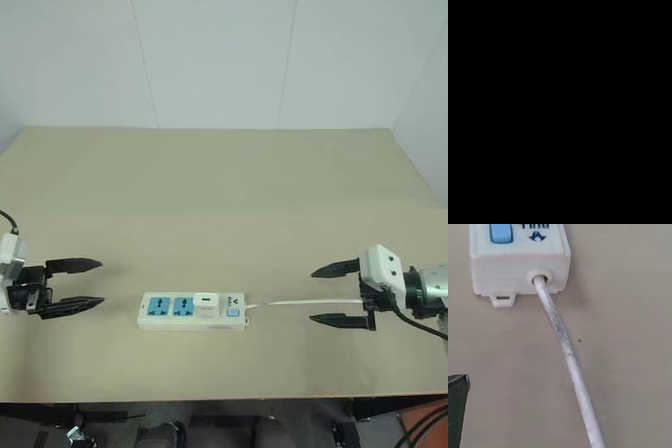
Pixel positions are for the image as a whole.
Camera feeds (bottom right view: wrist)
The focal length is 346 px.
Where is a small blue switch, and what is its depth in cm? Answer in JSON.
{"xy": [500, 231], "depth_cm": 18.6}
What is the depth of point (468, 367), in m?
0.179
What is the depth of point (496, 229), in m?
0.186
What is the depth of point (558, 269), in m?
0.196
